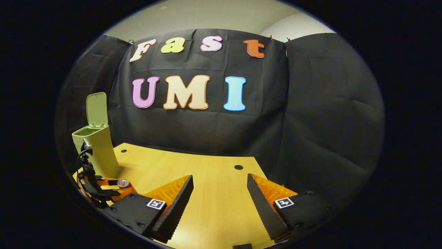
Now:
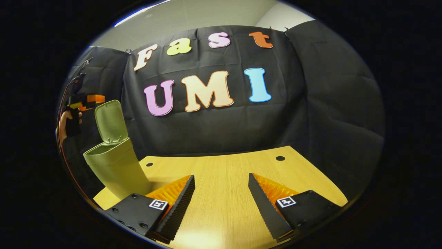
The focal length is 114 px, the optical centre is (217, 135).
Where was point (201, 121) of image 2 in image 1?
[176, 119]
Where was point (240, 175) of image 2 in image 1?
[192, 174]
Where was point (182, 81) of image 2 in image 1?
[166, 79]
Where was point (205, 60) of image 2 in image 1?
[192, 62]
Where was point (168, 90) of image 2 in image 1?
[153, 86]
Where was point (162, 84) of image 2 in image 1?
[149, 79]
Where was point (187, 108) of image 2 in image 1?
[165, 105]
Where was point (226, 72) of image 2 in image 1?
[207, 77]
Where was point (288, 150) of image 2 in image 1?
[249, 161]
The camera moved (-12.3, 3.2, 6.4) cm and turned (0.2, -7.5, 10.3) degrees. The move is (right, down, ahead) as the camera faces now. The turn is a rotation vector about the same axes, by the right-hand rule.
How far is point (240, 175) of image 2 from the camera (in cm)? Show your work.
Same point in image 1: (192, 174)
Lens distortion: too large to triangulate
Depth ≈ 50.1 cm
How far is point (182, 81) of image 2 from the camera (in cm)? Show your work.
Same point in image 1: (166, 79)
Lens distortion: too large to triangulate
Depth ≈ 75.3 cm
